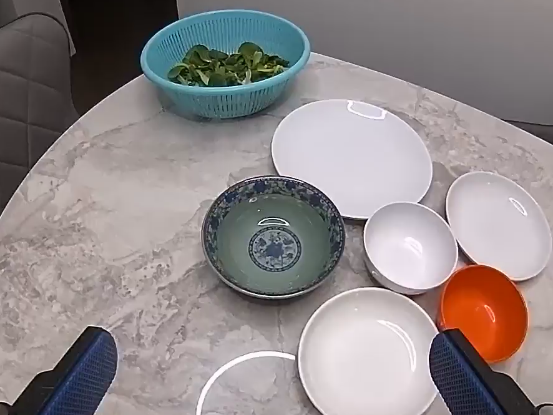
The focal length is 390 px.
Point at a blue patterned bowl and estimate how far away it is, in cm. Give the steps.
Position in the image: (273, 246)
Edge pixels: (202, 237), (344, 237)
Span in the image = 344 - 202 = 142 px
True span ≈ 14.9 cm
Distance = focal length × true span / span in the image = 390 × 14.9 / 142 = 40.9 cm
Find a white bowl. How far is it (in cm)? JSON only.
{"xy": [411, 246], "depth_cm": 43.7}
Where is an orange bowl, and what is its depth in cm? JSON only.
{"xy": [485, 311], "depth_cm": 38.9}
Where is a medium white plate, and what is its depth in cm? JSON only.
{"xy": [498, 224], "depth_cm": 47.0}
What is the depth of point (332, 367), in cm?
37.0
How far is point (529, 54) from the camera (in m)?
0.800
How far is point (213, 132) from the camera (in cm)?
55.0
